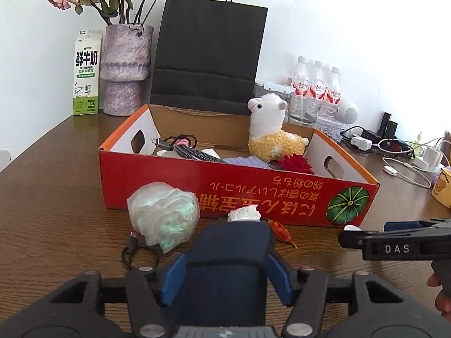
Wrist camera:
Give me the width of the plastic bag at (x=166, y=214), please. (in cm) 6.3 centimetres
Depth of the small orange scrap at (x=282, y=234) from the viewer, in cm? 26.2 centimetres
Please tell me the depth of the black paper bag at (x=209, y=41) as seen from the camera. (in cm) 52.4 centimetres
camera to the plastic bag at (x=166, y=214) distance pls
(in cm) 20.5 centimetres
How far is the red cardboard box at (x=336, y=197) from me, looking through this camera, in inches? 10.8 inches
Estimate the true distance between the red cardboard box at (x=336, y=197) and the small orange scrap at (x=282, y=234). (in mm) 80 millimetres
